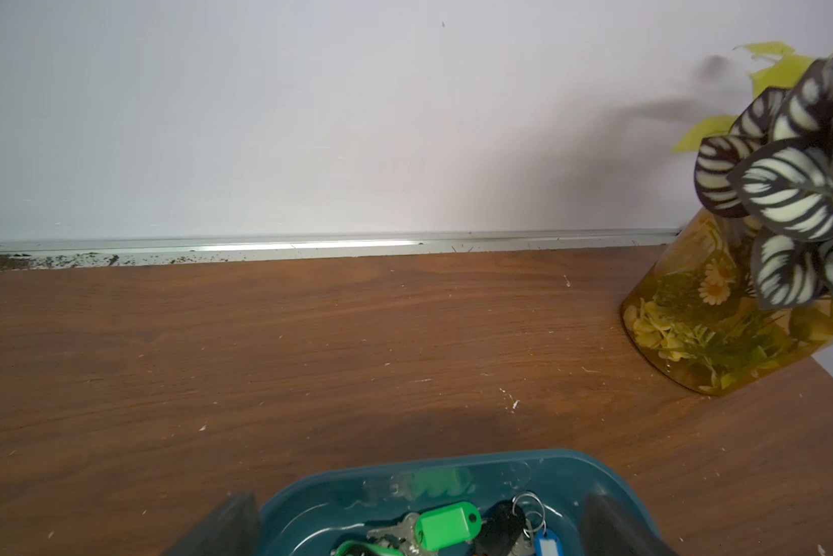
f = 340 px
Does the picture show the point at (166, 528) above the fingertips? No
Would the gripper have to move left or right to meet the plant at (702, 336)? Right
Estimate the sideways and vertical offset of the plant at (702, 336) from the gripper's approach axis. 28.9 centimeters to the right / 8.8 centimeters down
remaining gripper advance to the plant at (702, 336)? 22.7 centimeters
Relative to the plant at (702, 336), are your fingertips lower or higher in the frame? Lower
